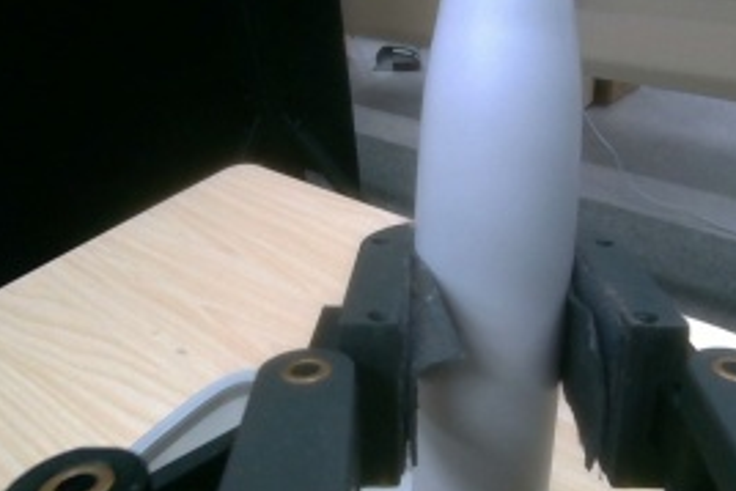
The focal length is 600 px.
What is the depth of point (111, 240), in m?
0.512
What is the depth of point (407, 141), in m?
1.987
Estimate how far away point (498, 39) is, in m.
0.084
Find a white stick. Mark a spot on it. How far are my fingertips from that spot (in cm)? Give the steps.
Where the fingertips would meet: pixel (476, 278), depth ≈ 11.2 cm
White stick: pixel (501, 100), depth ≈ 8.4 cm
Forward = object depth - fingertip depth = 8.4 - 11.2 = -2.8 cm
Right of the fingertips ≈ 0.1 cm
Down from the fingertips ≈ -2.7 cm
Total distance = √(forward² + right² + down²) = √((-2.8)² + 0.1² + (-2.7)²) = 3.9 cm
